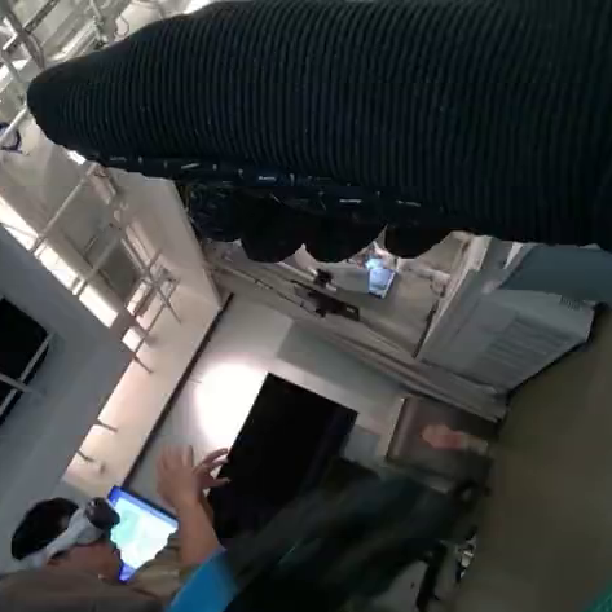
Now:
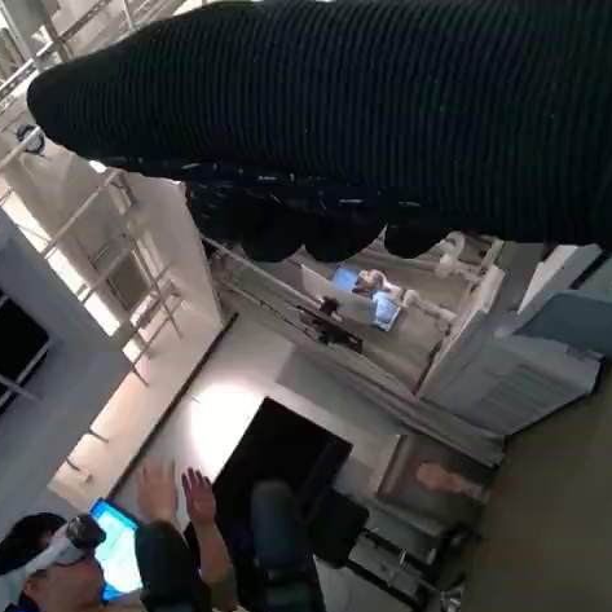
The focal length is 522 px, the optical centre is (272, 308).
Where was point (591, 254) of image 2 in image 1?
hidden
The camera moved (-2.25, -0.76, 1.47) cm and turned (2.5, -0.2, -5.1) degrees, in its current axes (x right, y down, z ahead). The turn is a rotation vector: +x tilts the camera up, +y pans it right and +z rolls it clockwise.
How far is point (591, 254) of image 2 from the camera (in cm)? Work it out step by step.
In image 1: hidden, so can't triangulate
Depth by eye ≈ 118.8 cm
